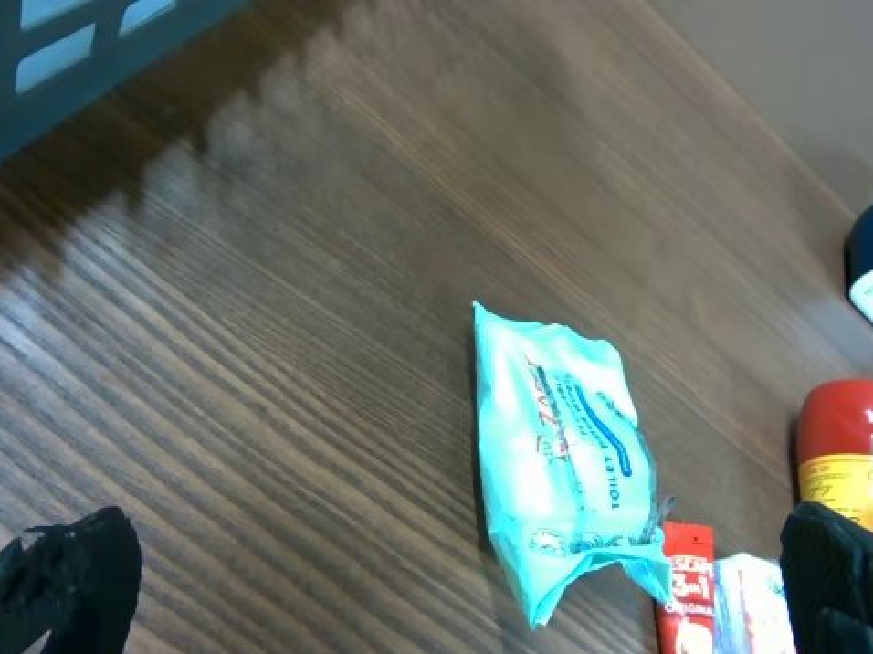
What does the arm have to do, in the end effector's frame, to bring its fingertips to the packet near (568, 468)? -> right 34 millimetres, down 63 millimetres, forward 95 millimetres
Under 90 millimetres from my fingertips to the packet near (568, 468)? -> no
